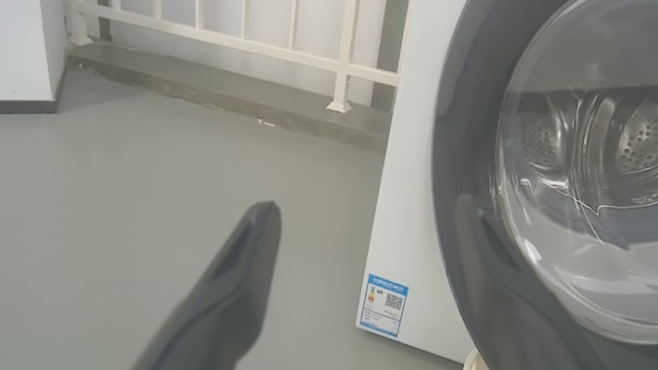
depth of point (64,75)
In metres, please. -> 1.802 m.
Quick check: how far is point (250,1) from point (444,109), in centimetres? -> 130.2 cm.
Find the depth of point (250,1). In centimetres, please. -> 165.1 cm.
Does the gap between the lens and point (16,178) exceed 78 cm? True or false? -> True.
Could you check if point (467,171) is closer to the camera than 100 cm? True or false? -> True.
